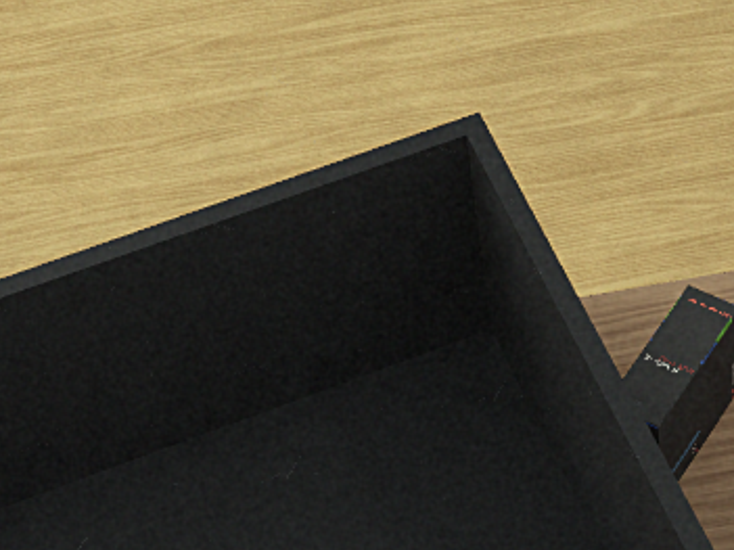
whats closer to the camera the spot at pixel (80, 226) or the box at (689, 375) the box at (689, 375)
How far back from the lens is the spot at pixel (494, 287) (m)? 1.51 m
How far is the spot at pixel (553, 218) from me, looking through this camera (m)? 2.47 m
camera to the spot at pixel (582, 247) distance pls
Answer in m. 2.45 m
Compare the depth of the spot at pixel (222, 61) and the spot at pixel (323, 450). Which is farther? the spot at pixel (222, 61)
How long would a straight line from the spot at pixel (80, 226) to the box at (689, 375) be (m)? 1.16 m
